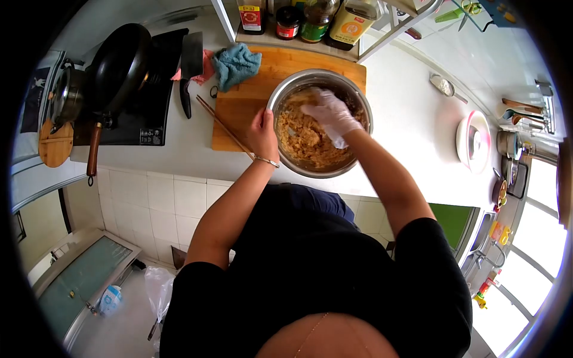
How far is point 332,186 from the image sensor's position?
56.7 cm

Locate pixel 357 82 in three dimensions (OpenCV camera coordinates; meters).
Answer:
(0.195, -0.304, 0.464)

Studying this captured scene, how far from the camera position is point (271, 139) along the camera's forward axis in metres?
0.35

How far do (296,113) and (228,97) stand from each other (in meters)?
0.20

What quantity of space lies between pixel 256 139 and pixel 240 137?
148 millimetres

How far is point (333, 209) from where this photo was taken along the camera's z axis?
40.9 centimetres

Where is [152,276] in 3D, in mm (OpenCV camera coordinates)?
(-887, 594, 797)

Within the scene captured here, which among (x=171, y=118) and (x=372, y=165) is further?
(x=171, y=118)

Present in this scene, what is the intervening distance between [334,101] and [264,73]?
0.723 ft

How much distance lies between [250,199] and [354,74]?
0.46 m

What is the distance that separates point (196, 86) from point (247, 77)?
16.3cm

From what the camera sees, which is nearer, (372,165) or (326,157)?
(372,165)

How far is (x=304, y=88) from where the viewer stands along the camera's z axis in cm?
43.6

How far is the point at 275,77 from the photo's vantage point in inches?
17.77

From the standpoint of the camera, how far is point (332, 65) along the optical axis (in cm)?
45.0

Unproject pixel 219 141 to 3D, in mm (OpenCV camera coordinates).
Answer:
(-202, -119, 477)

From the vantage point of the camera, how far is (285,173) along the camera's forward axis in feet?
1.81

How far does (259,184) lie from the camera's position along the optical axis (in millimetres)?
361

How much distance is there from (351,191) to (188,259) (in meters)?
0.50

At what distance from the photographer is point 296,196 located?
405mm
